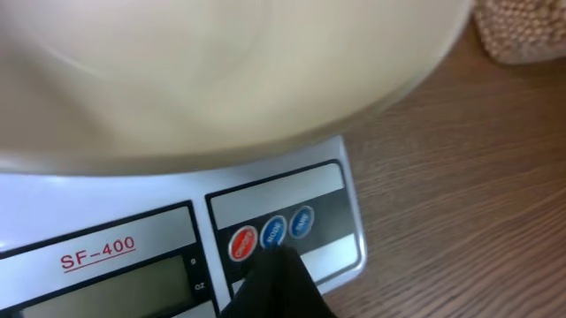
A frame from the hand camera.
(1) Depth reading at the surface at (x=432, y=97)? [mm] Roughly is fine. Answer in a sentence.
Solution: The depth is 209 mm.
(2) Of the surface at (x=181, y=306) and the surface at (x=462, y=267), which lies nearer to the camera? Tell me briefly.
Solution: Going with the surface at (x=181, y=306).
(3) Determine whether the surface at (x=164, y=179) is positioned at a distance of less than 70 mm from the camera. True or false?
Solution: false
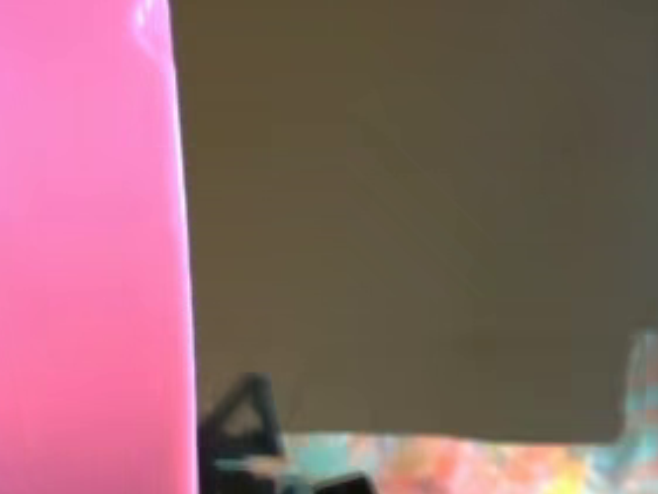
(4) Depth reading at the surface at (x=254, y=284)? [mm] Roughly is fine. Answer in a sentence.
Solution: The depth is 1009 mm.
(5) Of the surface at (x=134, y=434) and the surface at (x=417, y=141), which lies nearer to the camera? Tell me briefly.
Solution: Going with the surface at (x=134, y=434).
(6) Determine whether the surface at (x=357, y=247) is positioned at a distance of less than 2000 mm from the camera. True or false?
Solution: true
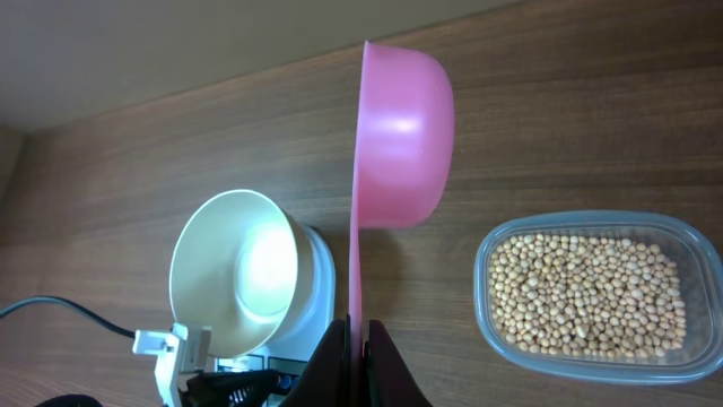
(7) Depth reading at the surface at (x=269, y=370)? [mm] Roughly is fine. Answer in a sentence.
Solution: The depth is 398 mm.
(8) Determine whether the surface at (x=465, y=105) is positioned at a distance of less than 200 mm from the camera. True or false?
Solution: false
